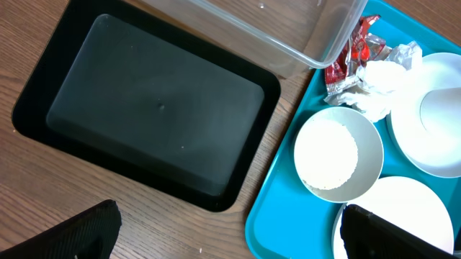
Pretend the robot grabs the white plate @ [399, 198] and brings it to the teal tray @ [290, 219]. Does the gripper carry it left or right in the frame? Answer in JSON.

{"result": "left"}

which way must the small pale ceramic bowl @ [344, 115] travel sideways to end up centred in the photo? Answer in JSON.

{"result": "left"}

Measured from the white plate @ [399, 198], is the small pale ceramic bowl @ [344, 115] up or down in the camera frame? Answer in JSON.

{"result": "up"}

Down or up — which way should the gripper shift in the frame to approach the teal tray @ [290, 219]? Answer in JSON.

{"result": "down"}

